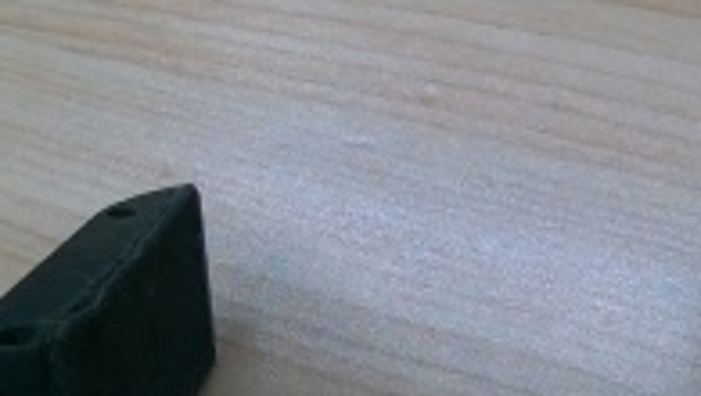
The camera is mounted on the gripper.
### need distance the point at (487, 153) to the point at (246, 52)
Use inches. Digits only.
1.7

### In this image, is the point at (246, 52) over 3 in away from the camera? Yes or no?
Yes

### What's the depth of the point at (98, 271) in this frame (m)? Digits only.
0.073

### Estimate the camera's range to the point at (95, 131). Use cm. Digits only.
12.3

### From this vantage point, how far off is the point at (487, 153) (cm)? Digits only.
11.5

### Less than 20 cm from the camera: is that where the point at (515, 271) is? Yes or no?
Yes

